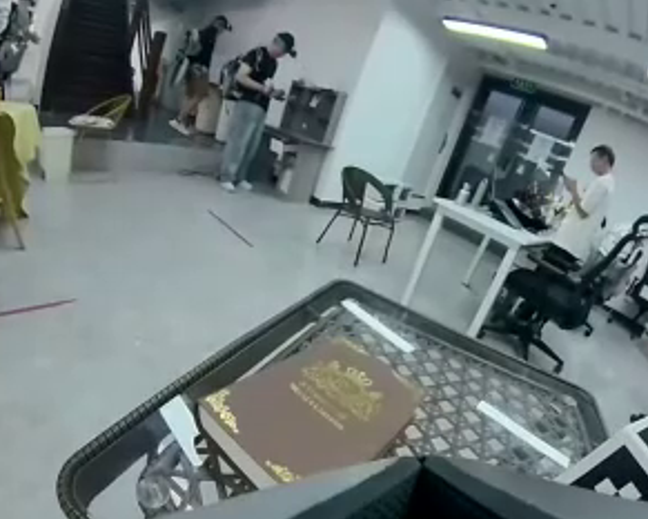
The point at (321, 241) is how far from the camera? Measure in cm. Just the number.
290

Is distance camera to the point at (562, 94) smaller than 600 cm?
yes

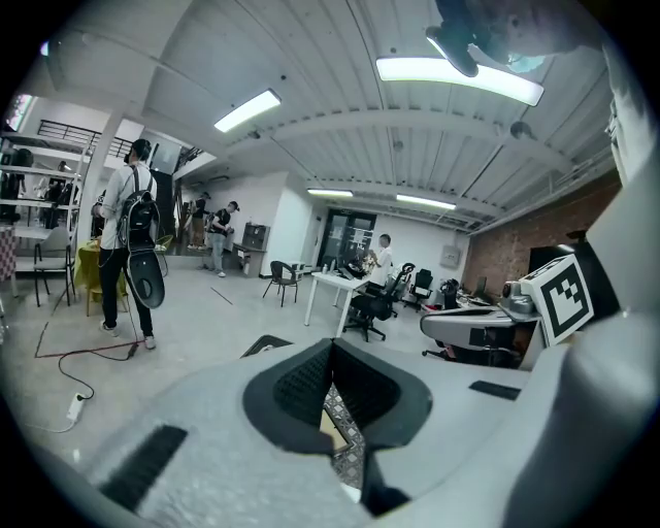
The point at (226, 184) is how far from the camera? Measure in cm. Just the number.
439

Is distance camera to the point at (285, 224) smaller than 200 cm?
no

